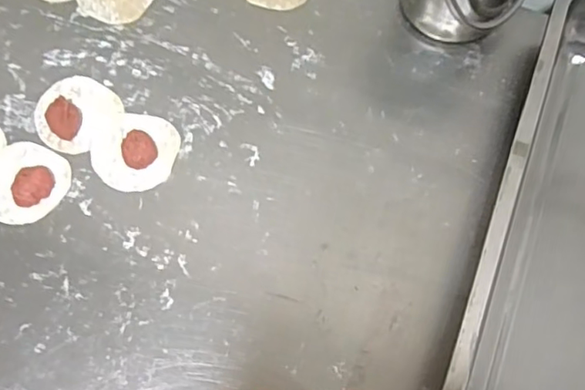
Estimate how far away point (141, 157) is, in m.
0.546
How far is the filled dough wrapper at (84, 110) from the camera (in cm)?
57.6
